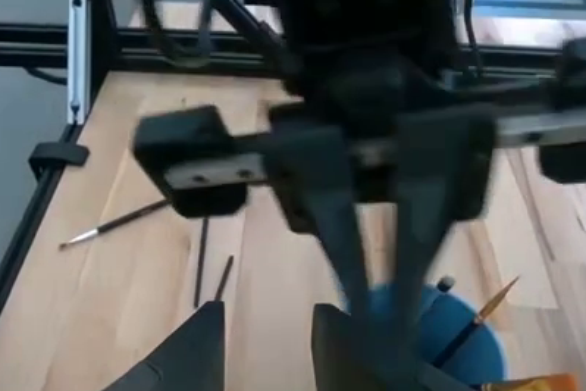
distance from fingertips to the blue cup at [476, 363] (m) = 0.20
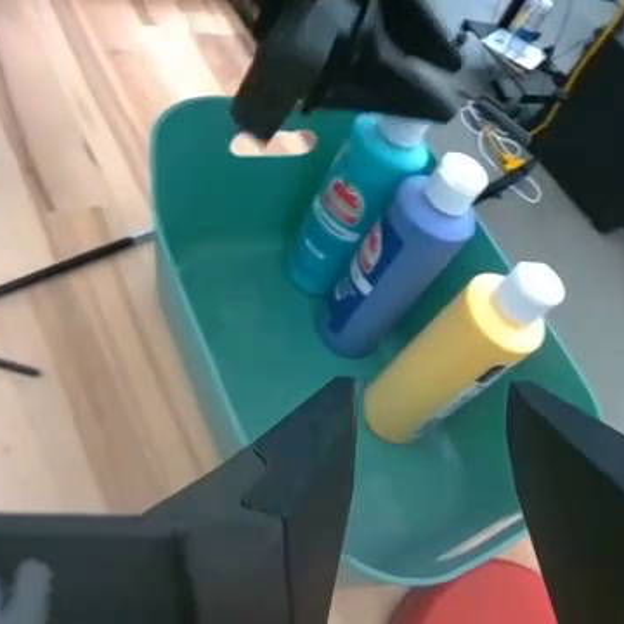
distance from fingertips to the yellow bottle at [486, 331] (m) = 0.18
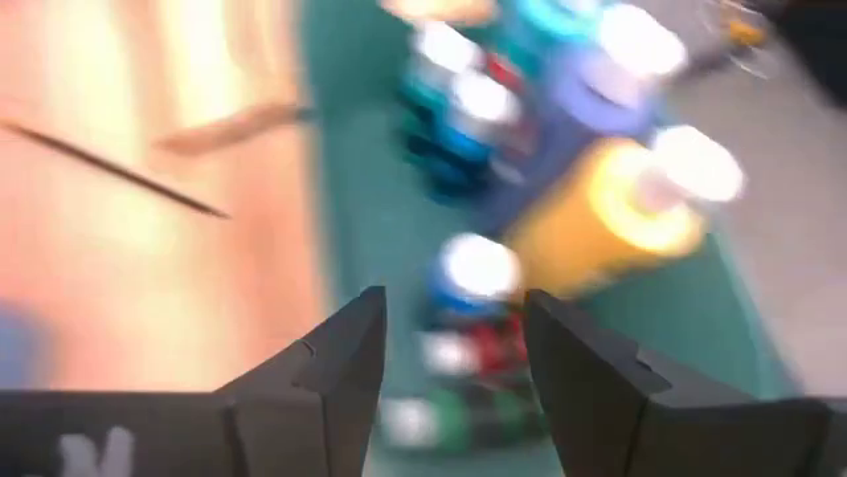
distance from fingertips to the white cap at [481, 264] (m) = 0.09
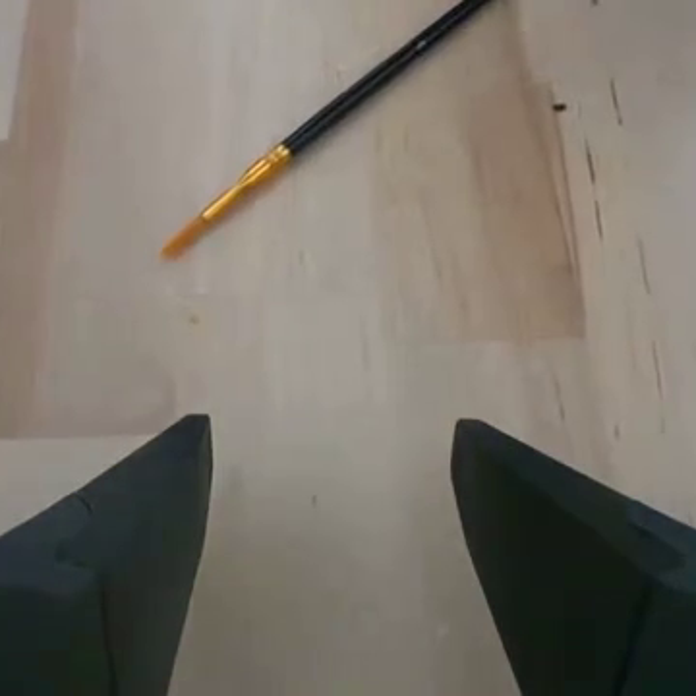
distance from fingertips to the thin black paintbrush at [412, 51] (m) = 0.12
